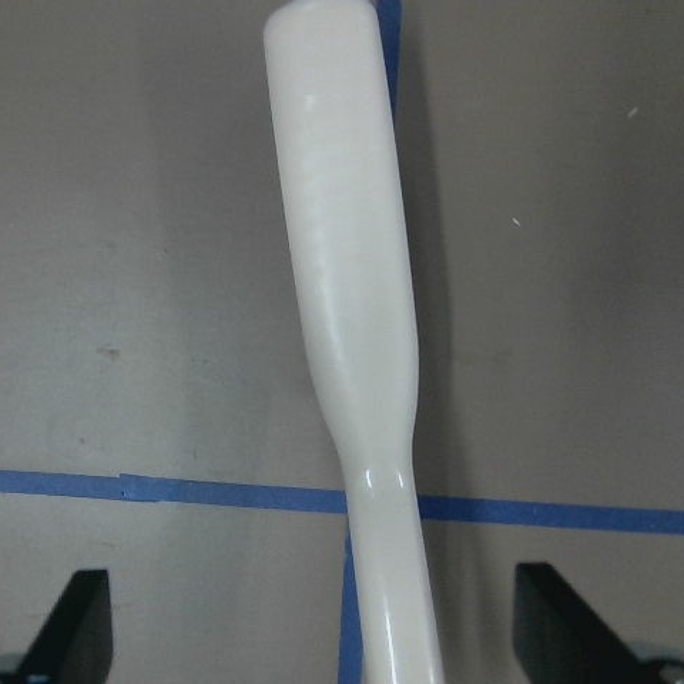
Q: Sideways move to line up with the handle near 351,285, please. [millimetres]
A: Maybe 16 millimetres to the right.
Q: From the end effector's own viewpoint, up or down to point at the handle near 351,285?
A: Shift up.
Q: how far do I still have to push forward to be even with the handle near 351,285
[millimetres]
A: 58 millimetres ahead.
